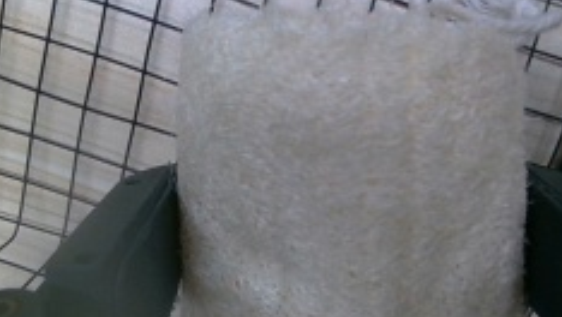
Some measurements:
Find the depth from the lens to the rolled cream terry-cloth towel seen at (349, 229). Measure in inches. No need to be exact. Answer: 3
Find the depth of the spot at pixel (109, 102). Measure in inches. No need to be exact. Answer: 5
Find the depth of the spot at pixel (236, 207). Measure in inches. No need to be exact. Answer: 3
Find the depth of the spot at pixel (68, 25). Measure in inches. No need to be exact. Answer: 5
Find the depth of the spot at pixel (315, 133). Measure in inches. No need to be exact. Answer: 3
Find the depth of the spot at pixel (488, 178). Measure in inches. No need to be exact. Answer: 3
